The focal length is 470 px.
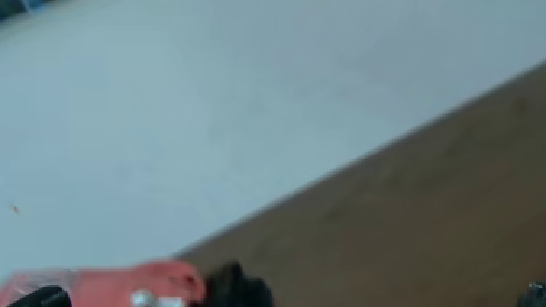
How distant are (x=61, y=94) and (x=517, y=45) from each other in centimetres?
70.4

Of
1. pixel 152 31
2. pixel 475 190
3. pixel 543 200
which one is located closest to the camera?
pixel 543 200

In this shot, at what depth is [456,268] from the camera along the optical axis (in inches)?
18.52

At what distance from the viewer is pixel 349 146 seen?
739mm

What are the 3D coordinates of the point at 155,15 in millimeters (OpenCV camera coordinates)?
(-152, -180, 615)

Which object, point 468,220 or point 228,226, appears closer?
point 468,220

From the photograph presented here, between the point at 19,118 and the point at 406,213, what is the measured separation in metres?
0.505

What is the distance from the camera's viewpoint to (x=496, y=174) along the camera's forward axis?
0.573m

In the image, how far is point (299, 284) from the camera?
0.548 metres

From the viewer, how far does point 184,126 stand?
26.25 inches

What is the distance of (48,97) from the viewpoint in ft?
2.015

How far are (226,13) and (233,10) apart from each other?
11mm

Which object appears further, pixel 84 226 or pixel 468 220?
pixel 84 226

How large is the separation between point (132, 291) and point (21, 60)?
0.344 m

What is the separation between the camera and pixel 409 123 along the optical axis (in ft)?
2.471

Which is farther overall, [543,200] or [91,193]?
[91,193]

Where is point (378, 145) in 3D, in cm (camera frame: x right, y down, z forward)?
(17.1, -1.3, 75.1)

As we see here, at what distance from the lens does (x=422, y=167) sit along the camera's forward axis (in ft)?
2.158

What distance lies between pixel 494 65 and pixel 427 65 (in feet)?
0.418

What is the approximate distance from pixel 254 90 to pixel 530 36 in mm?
479

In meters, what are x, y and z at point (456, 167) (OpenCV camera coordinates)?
(0.249, 0.019, 0.623)

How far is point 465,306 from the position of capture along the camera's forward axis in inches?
16.78

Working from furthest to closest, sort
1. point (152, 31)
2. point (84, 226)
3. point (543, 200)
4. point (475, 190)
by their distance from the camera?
point (84, 226) > point (152, 31) > point (475, 190) > point (543, 200)
